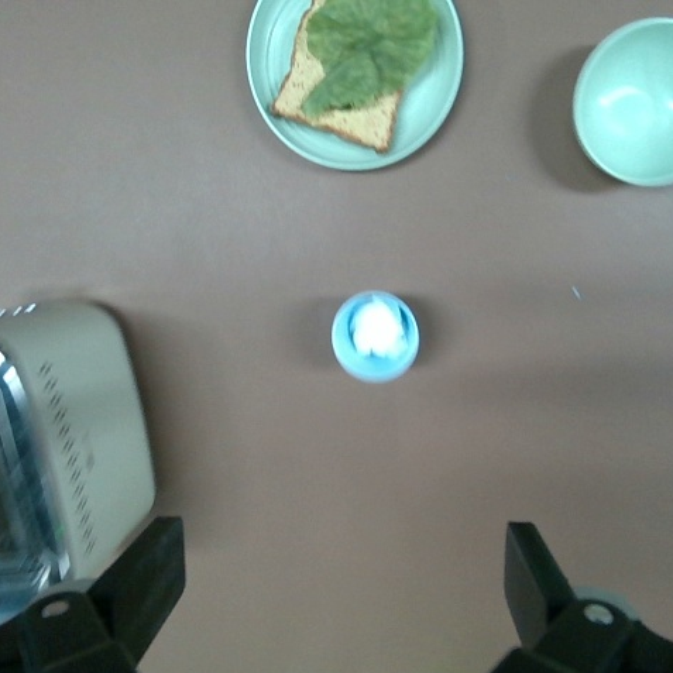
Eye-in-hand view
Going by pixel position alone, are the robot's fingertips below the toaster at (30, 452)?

Yes.

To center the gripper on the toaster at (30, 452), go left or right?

Left.

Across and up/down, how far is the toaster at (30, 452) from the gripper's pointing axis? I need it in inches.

Left: 10.2 in; down: 1.7 in.

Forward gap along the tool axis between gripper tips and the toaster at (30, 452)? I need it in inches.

Approximately 9.9 in.

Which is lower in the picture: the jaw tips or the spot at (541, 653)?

The spot at (541, 653).

